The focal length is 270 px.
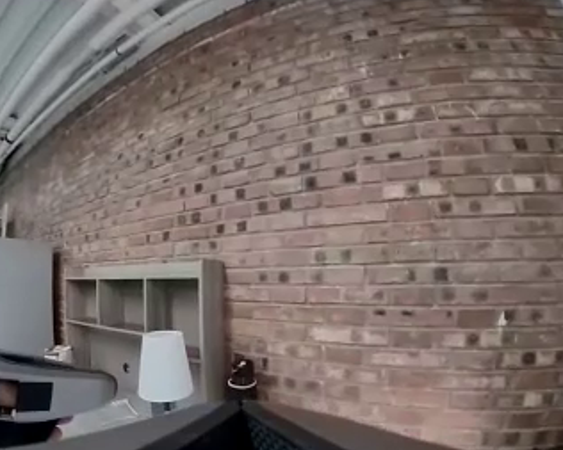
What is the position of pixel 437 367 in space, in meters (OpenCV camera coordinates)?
(0.435, 0.365, 0.628)

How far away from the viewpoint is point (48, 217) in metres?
1.492

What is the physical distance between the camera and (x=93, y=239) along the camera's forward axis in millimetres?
1232

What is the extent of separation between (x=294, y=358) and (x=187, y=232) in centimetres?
60.2

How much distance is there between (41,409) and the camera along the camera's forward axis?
0.325 feet

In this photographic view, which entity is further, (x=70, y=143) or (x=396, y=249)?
(x=70, y=143)

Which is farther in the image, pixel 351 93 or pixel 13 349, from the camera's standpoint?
pixel 13 349

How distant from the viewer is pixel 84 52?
3.691ft

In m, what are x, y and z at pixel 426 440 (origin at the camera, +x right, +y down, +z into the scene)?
(0.438, 0.583, 0.583)

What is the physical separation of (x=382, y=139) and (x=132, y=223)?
104.9 centimetres

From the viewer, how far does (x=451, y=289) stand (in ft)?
2.163

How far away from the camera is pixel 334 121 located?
0.861 metres

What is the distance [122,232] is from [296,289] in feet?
2.888

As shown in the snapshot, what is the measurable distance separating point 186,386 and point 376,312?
22.23 inches

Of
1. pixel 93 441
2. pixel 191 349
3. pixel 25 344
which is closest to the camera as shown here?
pixel 93 441

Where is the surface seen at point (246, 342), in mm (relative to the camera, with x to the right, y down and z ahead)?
(-110, 387, 831)

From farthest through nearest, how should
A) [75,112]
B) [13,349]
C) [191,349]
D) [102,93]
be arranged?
1. [75,112]
2. [102,93]
3. [13,349]
4. [191,349]

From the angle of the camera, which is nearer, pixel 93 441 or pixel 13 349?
pixel 93 441

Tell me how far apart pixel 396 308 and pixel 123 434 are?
75.7 centimetres

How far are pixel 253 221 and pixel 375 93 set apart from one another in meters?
0.564

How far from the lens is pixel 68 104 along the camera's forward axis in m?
1.568

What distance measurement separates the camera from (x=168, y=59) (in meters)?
1.231

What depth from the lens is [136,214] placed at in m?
1.121
